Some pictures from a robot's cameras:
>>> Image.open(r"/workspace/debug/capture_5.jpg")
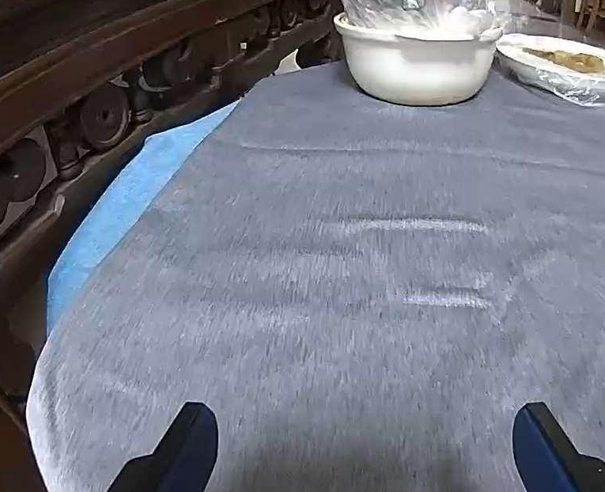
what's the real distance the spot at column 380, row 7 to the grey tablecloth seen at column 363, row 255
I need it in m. 0.28 m
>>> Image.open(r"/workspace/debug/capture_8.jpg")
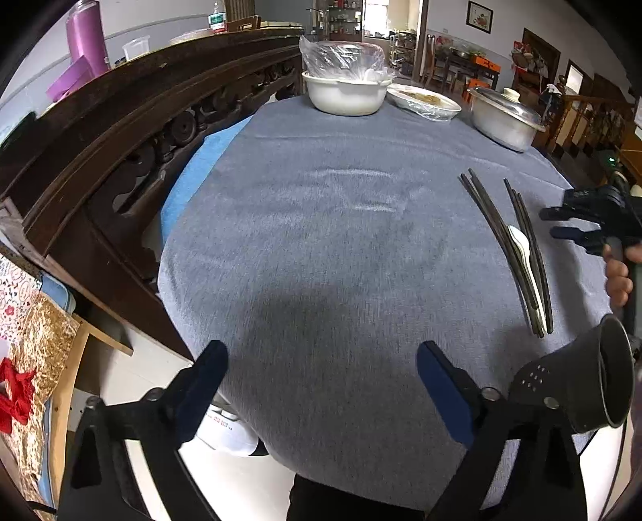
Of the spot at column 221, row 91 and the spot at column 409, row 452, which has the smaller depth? the spot at column 409, row 452
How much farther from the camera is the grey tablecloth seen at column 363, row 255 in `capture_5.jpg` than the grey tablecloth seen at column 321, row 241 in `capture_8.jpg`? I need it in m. 0.06 m
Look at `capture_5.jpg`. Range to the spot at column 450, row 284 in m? 0.26 m
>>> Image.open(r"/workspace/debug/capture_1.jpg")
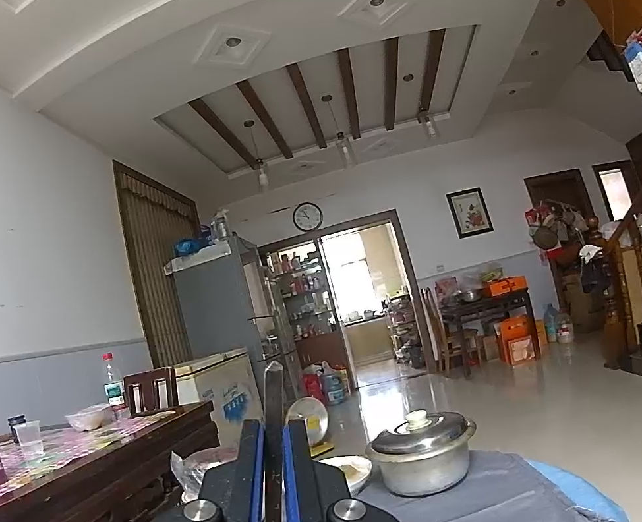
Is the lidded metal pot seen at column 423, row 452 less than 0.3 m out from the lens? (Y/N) N
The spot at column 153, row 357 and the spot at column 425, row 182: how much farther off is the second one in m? 2.30 m
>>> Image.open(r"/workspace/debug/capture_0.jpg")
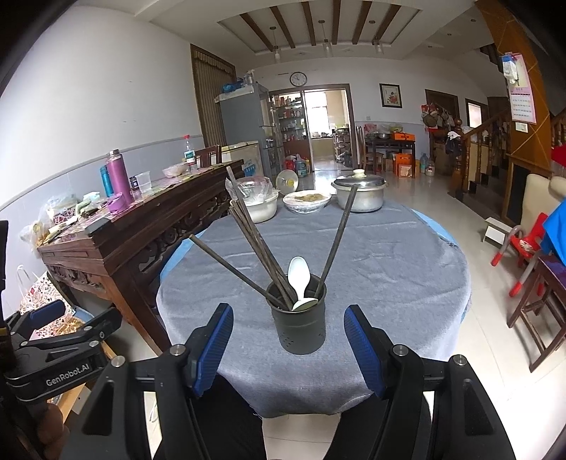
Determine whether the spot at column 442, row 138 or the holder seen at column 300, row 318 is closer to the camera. the holder seen at column 300, row 318
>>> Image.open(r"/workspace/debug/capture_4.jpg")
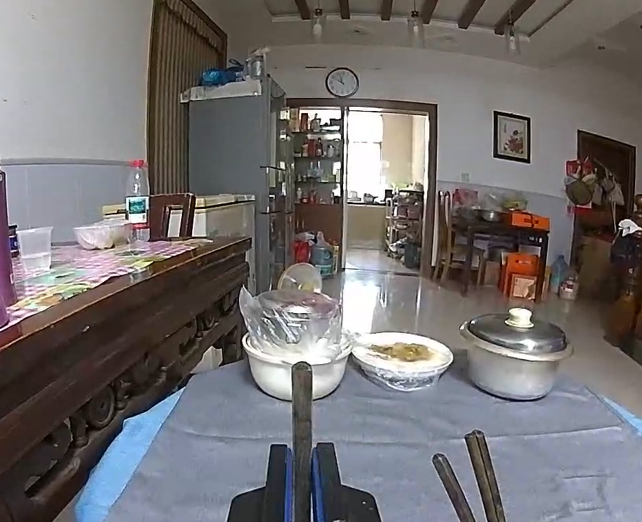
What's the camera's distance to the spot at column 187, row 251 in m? 0.88 m
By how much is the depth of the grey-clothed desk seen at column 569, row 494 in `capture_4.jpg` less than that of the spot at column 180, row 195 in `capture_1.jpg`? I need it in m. 3.85 m
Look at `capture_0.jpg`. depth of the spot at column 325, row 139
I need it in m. 4.67 m
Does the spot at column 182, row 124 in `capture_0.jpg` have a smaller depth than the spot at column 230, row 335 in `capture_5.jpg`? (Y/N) N
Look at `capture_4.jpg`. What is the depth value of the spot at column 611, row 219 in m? 4.54 m
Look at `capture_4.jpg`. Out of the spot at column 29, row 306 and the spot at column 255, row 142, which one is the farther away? the spot at column 255, row 142
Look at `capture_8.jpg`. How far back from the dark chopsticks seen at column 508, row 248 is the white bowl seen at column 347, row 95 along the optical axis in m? 0.13 m
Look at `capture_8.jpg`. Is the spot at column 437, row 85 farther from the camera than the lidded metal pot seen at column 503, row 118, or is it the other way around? the spot at column 437, row 85
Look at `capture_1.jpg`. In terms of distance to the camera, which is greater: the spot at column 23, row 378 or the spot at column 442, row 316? the spot at column 442, row 316
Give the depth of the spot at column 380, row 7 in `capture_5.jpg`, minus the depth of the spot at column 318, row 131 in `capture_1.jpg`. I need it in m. -3.65 m
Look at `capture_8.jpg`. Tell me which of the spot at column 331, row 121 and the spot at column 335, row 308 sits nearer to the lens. the spot at column 335, row 308
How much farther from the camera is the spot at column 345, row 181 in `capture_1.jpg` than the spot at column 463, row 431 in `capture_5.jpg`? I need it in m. 4.99 m
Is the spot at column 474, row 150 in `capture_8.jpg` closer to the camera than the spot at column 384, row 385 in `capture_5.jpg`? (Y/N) N
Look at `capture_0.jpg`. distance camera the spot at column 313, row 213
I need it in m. 0.79 m
